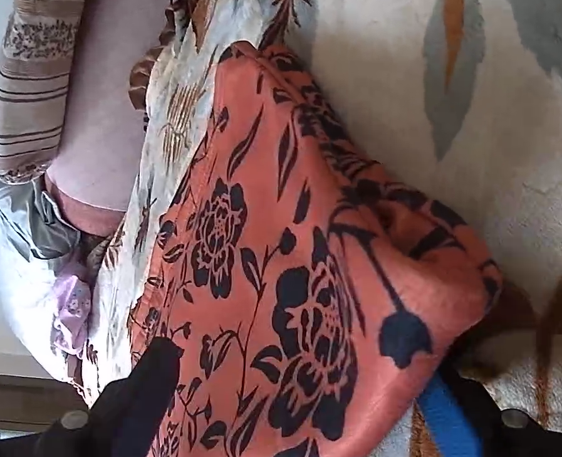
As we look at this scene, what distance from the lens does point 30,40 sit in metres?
0.45

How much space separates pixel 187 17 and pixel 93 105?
0.791ft

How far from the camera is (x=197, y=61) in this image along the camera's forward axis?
439 millimetres

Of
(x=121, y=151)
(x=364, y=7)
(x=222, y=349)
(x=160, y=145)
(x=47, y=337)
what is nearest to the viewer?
(x=364, y=7)

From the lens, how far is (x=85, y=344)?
795 mm

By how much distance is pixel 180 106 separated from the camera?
1.498ft

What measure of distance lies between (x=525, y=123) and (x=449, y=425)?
0.09 metres

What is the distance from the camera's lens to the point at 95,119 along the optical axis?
617 mm

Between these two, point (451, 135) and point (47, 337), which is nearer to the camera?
point (451, 135)

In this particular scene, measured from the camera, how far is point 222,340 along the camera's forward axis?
0.20 meters

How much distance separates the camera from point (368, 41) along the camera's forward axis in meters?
0.17

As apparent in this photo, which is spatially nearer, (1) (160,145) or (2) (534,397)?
(2) (534,397)

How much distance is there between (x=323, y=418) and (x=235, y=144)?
167 mm

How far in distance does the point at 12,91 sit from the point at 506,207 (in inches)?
25.83

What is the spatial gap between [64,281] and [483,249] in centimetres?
84.4

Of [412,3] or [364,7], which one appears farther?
[364,7]

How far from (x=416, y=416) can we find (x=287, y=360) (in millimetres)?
53

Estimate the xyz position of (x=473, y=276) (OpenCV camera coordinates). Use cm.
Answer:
(4.2, 1.0, 7.7)

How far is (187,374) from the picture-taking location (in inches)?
9.49

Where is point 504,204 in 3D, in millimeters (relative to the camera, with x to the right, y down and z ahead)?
(68, -8, 104)

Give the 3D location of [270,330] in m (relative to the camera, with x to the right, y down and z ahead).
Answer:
(-0.005, 0.043, 0.160)

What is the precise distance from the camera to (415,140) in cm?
13.9

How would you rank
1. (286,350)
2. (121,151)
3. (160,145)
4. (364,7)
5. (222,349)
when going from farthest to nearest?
(121,151) → (160,145) → (222,349) → (364,7) → (286,350)
